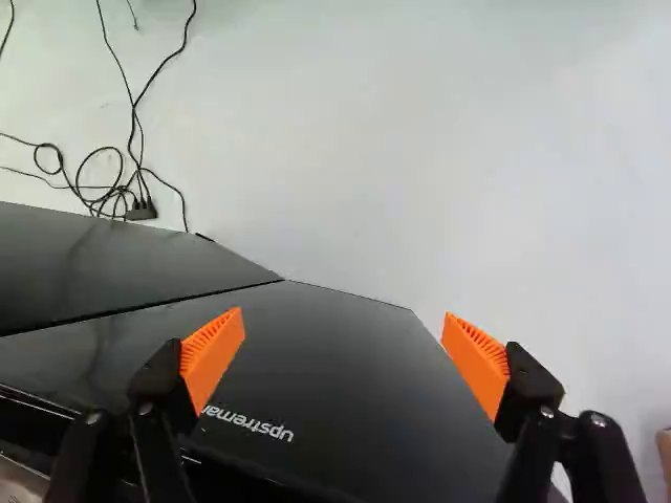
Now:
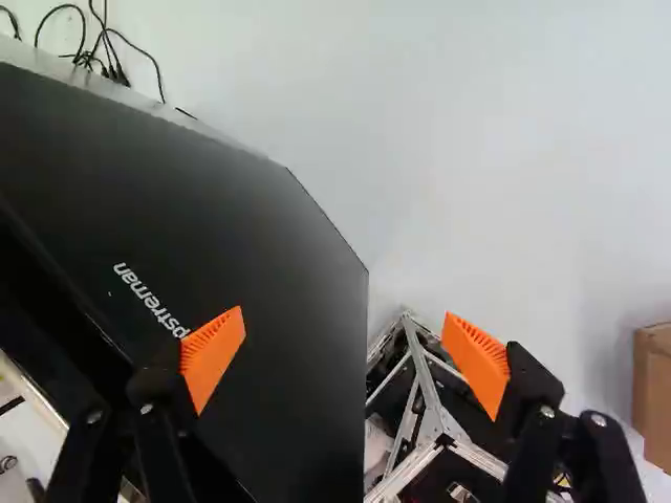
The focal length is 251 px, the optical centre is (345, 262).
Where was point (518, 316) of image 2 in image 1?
hidden
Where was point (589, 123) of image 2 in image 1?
[565, 232]
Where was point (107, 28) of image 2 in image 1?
[141, 168]
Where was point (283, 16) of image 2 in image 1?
[290, 160]
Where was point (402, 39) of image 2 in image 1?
[388, 175]
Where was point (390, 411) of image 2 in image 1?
out of view
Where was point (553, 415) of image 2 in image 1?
on the gripper
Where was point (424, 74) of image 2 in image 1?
[409, 201]
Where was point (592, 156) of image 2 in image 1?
[574, 261]
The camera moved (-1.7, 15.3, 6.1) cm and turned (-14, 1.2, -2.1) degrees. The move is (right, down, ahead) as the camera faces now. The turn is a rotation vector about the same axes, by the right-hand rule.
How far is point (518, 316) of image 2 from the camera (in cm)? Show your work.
Match in image 1: hidden, so can't triangulate
Depth ≈ 89.3 cm
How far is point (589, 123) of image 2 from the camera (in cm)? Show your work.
Match in image 1: (565, 232)
Lens distortion: too large to triangulate
Depth ≈ 74.5 cm
